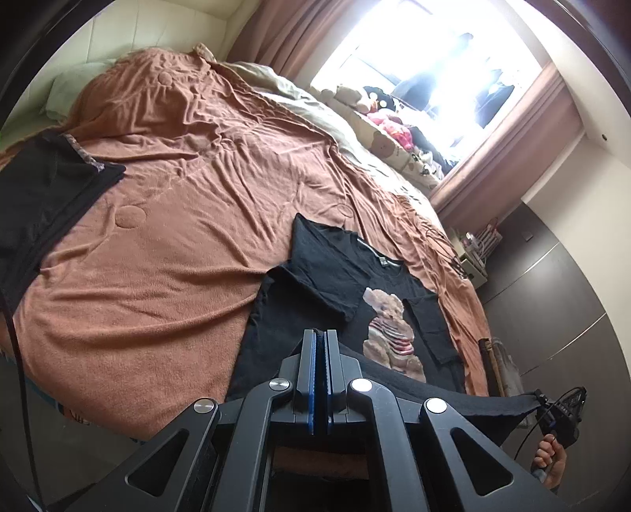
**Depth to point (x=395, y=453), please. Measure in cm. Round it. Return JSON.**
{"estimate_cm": 4}

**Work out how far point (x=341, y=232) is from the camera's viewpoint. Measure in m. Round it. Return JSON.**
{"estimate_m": 0.59}

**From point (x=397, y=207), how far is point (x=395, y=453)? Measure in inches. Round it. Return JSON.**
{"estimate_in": 41}

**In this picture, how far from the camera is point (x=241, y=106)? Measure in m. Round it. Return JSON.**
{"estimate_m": 0.71}

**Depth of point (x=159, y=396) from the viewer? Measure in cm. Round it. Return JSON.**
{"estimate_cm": 18}

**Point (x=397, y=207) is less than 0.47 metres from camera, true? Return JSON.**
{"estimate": false}

